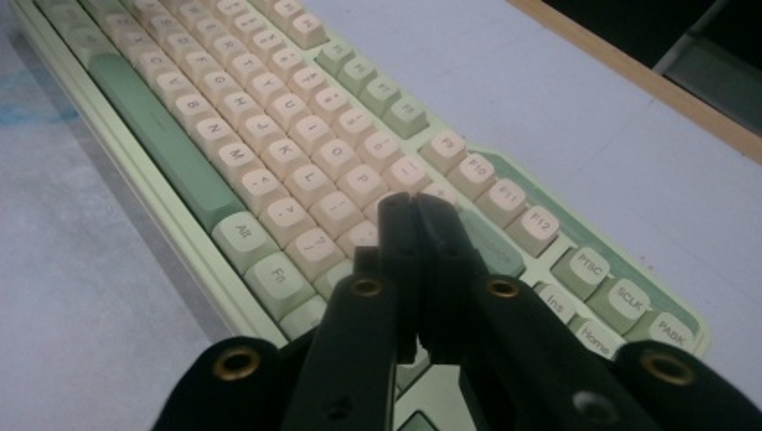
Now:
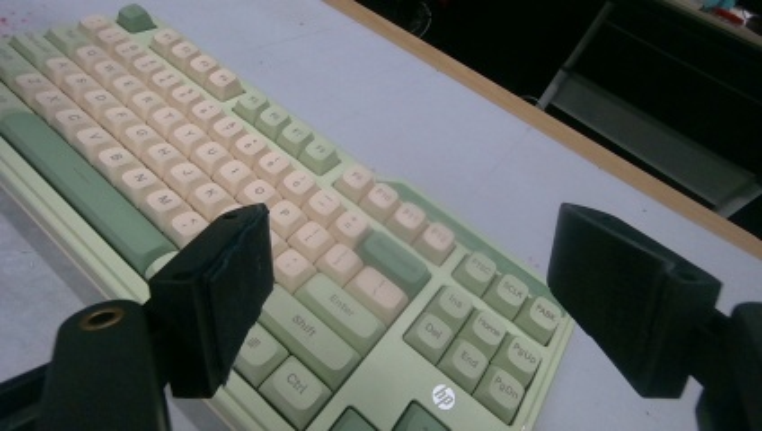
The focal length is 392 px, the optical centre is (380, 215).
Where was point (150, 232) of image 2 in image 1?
[220, 188]
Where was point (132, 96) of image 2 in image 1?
[213, 40]
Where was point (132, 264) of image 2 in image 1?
[200, 222]
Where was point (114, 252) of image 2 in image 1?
[183, 206]
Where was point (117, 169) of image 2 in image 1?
[193, 118]
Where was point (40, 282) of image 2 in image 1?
[116, 229]
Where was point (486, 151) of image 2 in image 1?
[596, 124]
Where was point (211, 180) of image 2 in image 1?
[286, 136]
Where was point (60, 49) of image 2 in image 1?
out of view
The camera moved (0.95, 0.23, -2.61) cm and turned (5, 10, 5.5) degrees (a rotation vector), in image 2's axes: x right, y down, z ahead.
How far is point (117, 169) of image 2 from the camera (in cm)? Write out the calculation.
Same point in image 1: (193, 118)
Lens distortion: small
With the camera's turn undone = (193, 118) rotated by (-5, -10, -5.5) degrees = (97, 168)
Parallax in x = 97 - 117 = -20 px
Pixels from centre = 97 - 380 = -283 px
Depth = (focal length × move right - pixels from centre × move ahead) / parallax = (392 × 0.95 - (-283) × (-2.61)) / (-20) = (372.4 - 738.63) / (-20) = -366.23 / (-20) = 18.3 cm
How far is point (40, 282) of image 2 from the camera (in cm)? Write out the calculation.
Same point in image 1: (116, 229)
Lens distortion: small
With the camera's turn undone = (116, 229) rotated by (-5, -10, -5.5) degrees = (3, 301)
Parallax in x = 3 - 40 = -37 px
Pixels from centre = 3 - 380 = -377 px
Depth = (focal length × move right - pixels from centre × move ahead) / parallax = (392 × 0.95 - (-377) × (-2.61)) / (-37) = (372.4 - 983.97) / (-37) = -611.57 / (-37) = 16.5 cm
